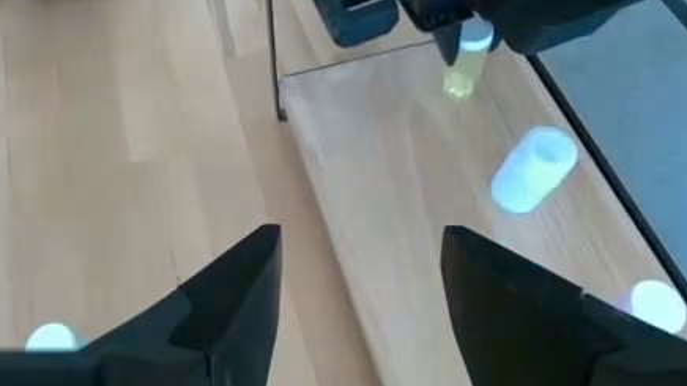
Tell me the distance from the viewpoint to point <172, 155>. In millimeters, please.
I'd say 405mm.

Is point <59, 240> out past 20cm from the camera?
Yes.

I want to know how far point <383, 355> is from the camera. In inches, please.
Depth: 11.9in.

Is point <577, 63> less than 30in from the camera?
No.

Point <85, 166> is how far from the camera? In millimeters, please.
Somewhere near 395mm.

